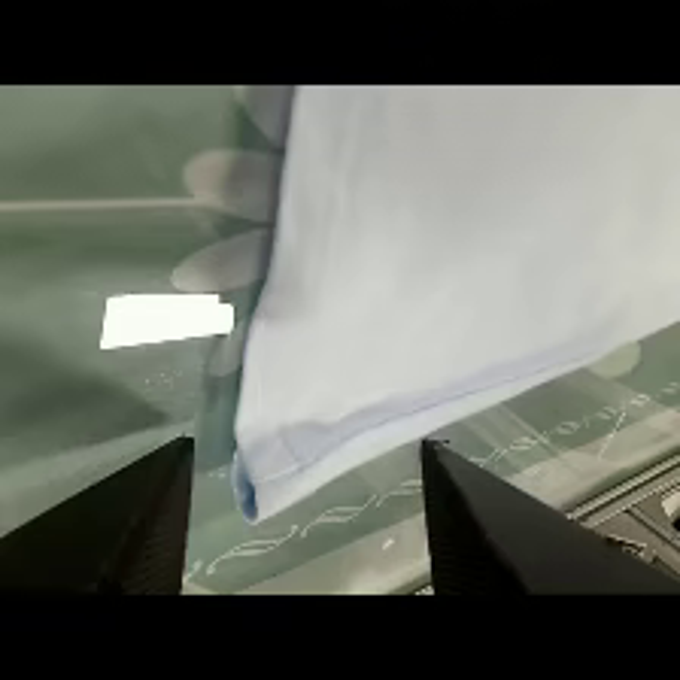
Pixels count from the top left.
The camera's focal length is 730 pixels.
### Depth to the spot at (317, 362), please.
20.6 cm

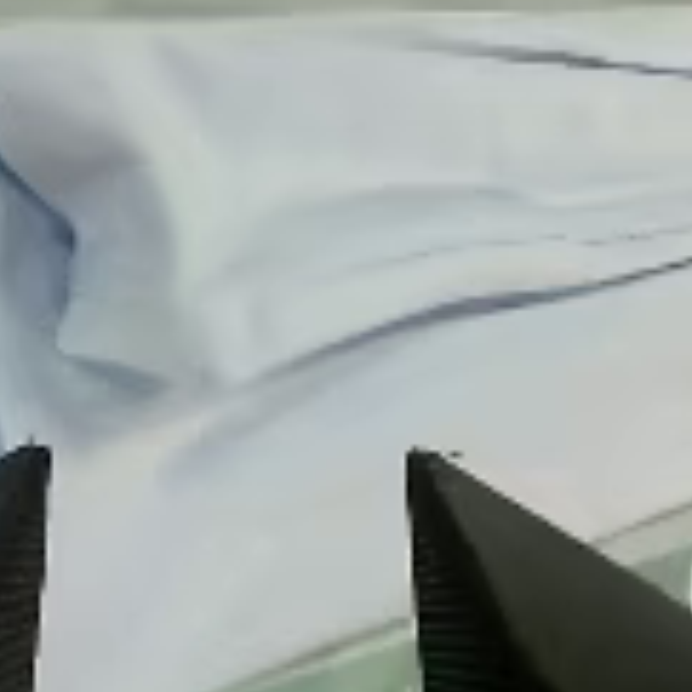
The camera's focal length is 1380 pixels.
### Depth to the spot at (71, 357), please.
27.1 cm

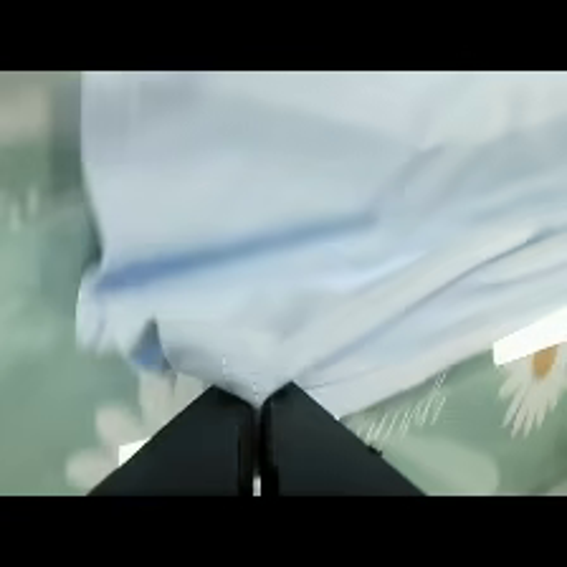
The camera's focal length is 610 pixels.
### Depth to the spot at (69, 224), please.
20.0 cm

